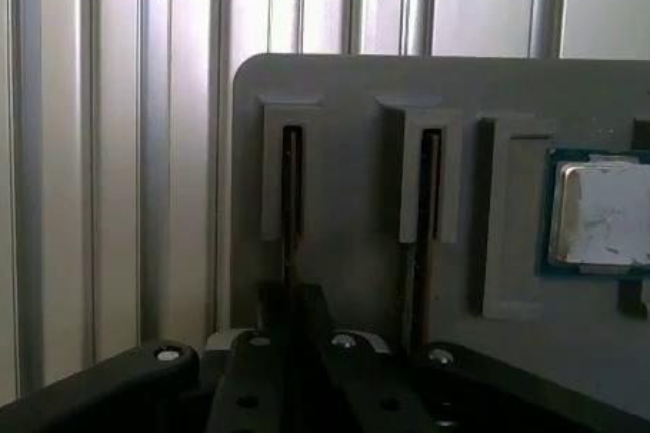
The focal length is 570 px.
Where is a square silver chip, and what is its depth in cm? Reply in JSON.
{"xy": [610, 203], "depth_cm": 15.5}
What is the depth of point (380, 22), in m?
0.170
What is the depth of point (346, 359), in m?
0.107
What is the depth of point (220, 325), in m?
0.180
